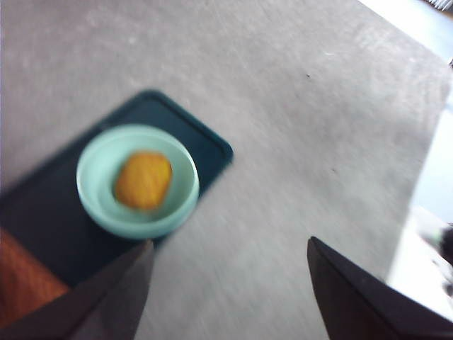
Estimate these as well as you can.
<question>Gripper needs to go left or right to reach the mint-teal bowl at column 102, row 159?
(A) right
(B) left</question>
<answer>(B)</answer>
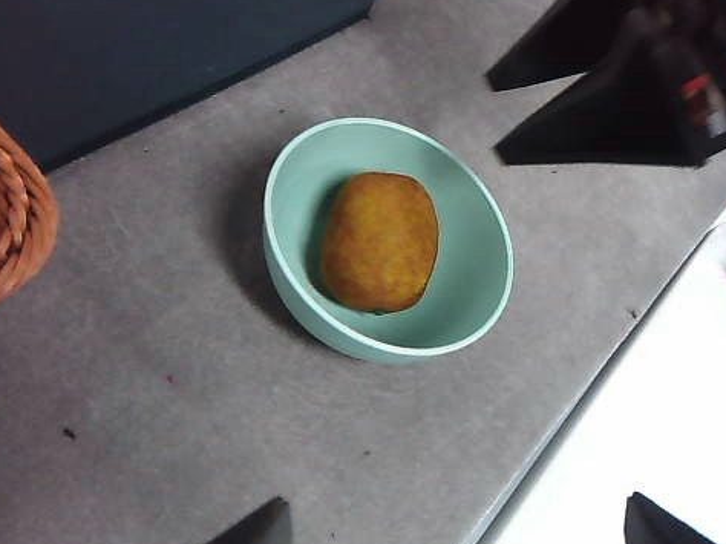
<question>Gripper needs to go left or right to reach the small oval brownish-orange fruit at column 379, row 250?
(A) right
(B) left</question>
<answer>(B)</answer>
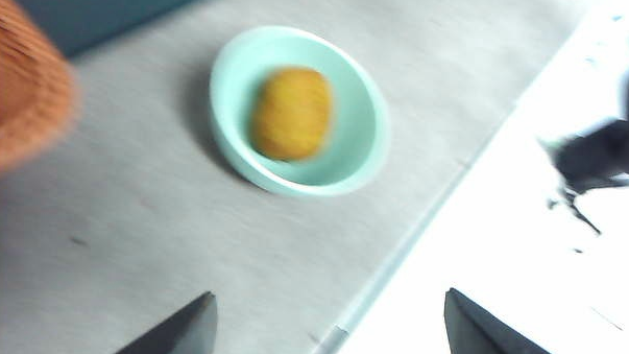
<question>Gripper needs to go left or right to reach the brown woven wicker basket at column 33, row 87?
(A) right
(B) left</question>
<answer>(B)</answer>
